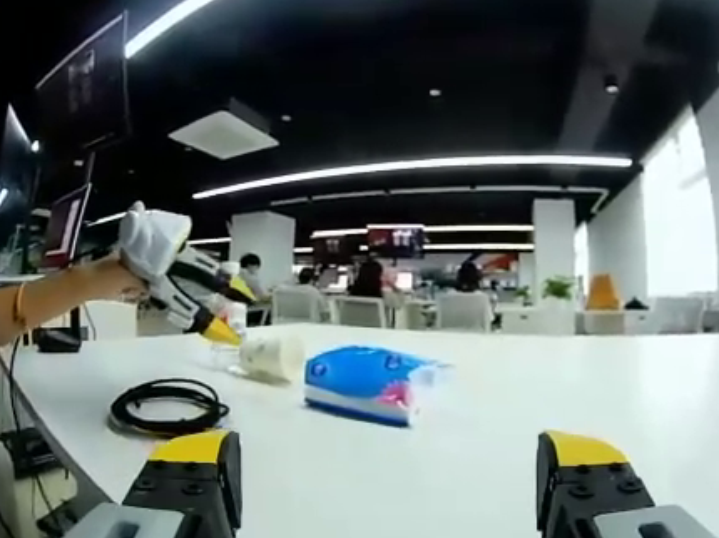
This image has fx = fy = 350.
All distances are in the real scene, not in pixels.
Pixel 649,204 and pixel 380,219 sit about 14 feet from each other.
Along the camera's viewing axis, pixel 121,411 is 1 foot out.
The z-distance from the camera to pixel 236,19 is 8 feet.
